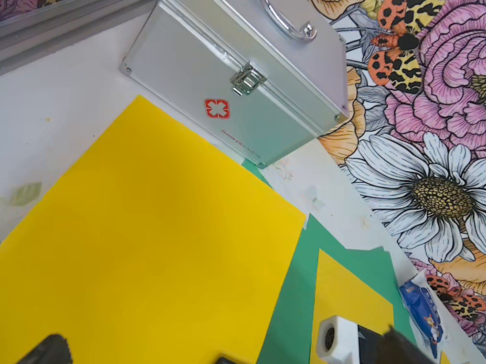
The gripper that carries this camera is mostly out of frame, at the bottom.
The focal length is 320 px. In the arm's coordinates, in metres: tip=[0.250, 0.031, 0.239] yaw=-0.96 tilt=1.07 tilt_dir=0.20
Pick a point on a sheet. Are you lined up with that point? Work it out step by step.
Sheet: at (125, 266)
Spot straight below the gripper: (87, 348)
Error right in the image ≈ 0.018 m
Error up in the image ≈ 0.051 m
Image right, in the arm's axes = (cos(yaw), sin(yaw)) = (cos(-0.96), sin(-0.96)) = (0.574, -0.819)
Image up, in the arm's axes = (-sin(yaw), cos(yaw)) = (0.819, 0.574)
Move = error right · image right + error up · image up = 0.018 · (0.574, -0.819) + 0.051 · (0.819, 0.574) = (0.052, 0.015) m
New position = tip + move = (0.250, 0.031) + (0.052, 0.015) = (0.302, 0.046) m
Distance to move = √(0.052² + 0.015²) = 0.054 m
Lined up (within 0.02 m)? 0.054 ≥ 0.02, so no
